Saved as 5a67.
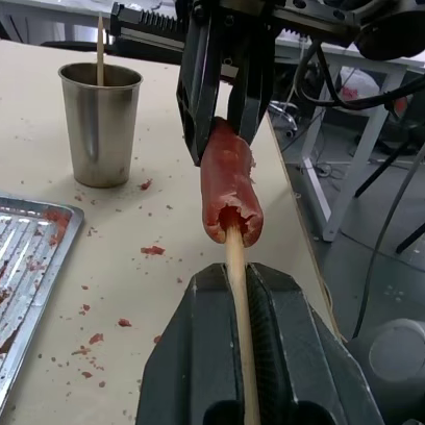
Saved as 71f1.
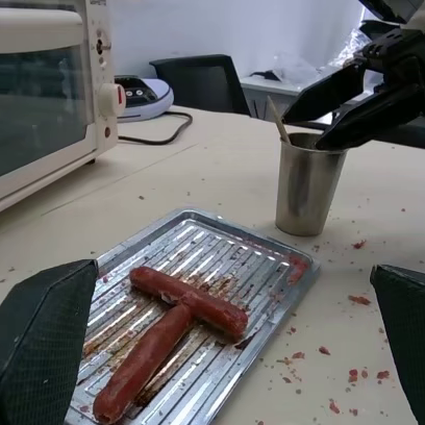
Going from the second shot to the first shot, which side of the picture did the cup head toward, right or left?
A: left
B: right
A
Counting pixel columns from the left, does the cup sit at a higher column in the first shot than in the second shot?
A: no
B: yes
A
